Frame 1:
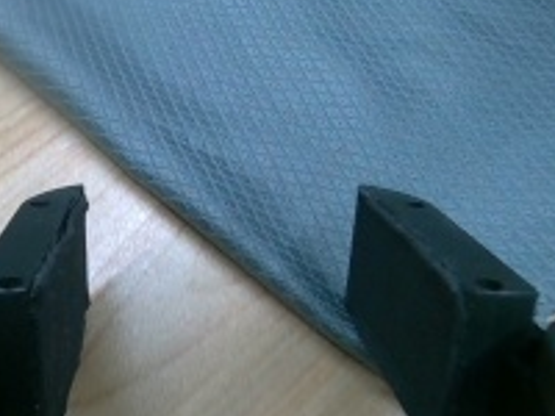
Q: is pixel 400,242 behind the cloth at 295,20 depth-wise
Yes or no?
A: no
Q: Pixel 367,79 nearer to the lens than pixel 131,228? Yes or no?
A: no
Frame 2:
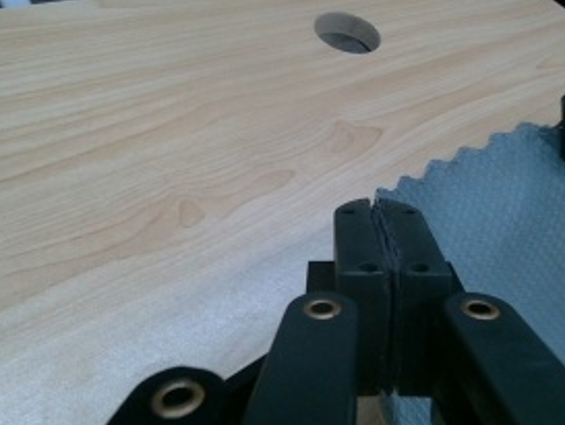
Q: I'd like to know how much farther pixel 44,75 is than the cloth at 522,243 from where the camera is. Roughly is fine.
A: 0.11 m
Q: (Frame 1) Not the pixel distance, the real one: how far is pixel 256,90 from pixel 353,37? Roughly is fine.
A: 0.03 m
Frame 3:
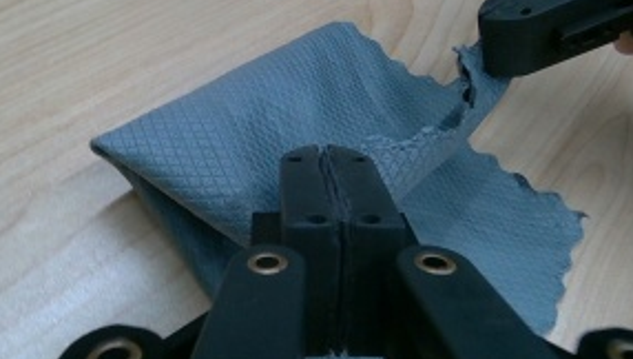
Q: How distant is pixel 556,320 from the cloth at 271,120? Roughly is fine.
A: 0.11 m
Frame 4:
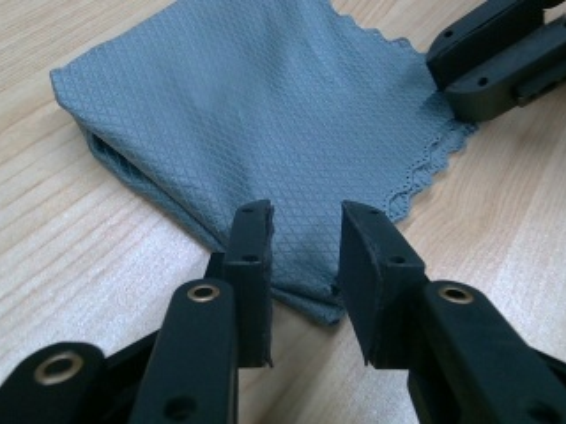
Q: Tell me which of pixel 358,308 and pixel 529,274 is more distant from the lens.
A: pixel 529,274
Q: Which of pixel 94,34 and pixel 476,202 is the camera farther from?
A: pixel 94,34
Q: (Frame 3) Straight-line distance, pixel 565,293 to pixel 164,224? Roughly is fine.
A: 0.14 m
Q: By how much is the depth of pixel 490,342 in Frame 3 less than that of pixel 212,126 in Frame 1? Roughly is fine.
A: 0.07 m
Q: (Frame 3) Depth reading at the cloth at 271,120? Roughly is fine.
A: 0.15 m
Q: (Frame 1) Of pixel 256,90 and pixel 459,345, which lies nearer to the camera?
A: pixel 459,345
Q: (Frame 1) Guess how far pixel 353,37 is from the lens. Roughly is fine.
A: 0.15 m
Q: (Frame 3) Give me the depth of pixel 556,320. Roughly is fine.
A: 0.16 m
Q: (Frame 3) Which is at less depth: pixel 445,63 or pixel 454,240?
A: pixel 454,240
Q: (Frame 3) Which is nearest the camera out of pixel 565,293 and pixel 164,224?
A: pixel 164,224
